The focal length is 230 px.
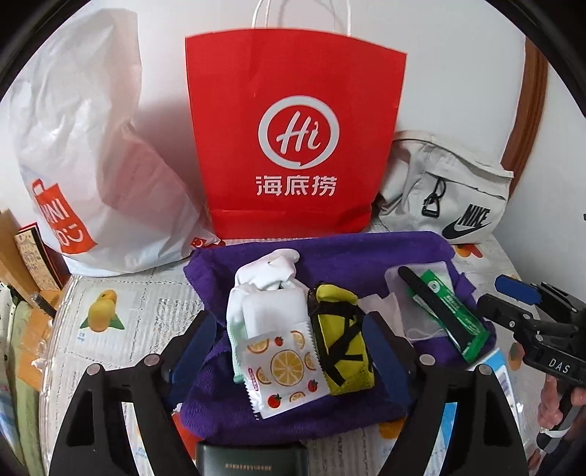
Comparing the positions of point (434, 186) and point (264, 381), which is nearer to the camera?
point (264, 381)

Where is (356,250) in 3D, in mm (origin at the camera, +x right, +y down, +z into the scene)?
(89, -5, 292)

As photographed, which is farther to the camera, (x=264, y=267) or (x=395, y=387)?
(x=264, y=267)

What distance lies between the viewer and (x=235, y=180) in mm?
248

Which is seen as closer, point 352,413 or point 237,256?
point 352,413

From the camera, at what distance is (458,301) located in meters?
0.22

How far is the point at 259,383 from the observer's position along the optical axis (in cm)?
14.3

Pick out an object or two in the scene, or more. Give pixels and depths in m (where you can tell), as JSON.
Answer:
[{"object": "red paper bag", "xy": [296, 139], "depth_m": 0.215}, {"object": "fruit-print packet", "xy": [284, 370], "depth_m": 0.153}, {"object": "black strap", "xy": [432, 307], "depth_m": 0.217}, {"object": "purple towel", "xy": [351, 256], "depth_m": 0.294}, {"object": "dark box", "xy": [249, 457]}, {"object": "white plastic bag", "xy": [91, 154]}]

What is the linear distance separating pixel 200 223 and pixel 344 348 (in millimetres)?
247

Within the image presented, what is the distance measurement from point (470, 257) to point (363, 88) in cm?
36.4

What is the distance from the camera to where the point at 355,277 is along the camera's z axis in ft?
0.92

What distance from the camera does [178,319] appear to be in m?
0.23

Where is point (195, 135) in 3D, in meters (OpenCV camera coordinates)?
(-0.101, -0.128, 0.204)

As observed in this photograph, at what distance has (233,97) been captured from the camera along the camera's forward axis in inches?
6.92

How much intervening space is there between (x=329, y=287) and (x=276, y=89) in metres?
0.20

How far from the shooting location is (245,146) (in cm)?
21.7

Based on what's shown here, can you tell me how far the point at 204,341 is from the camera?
0.295ft

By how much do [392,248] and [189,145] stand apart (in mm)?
337
